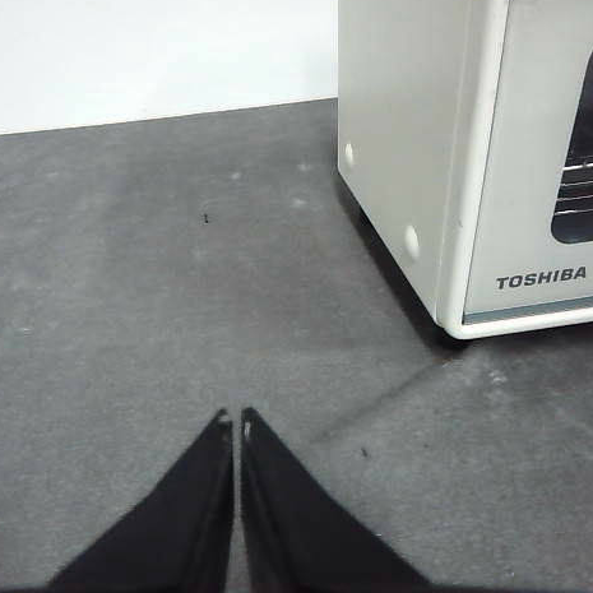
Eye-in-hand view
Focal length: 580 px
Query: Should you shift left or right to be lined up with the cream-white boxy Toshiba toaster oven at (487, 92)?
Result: right
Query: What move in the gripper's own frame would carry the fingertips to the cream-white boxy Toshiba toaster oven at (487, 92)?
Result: 8.8 cm to the right, 6.4 cm up and 10.2 cm forward
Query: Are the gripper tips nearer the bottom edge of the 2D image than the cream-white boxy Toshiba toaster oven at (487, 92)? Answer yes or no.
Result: yes
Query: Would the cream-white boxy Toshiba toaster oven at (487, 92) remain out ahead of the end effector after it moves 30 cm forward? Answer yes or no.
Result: no
